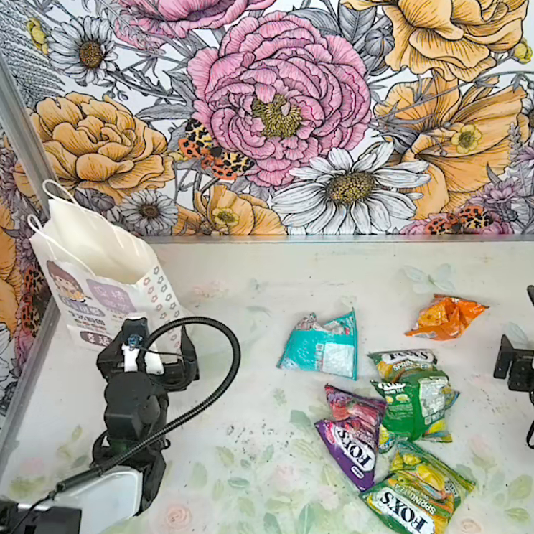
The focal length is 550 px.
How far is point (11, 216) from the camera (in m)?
1.034
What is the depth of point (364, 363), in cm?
103.5
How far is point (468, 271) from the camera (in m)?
1.197
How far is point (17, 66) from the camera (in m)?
0.959
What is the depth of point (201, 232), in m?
1.278
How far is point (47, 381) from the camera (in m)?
1.024
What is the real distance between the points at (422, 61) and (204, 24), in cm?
37.9
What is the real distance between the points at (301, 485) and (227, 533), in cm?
13.3
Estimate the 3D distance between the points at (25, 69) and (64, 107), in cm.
8.7
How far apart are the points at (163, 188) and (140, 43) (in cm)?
31.3
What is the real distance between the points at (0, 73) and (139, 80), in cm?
23.2
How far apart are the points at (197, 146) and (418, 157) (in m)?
0.446
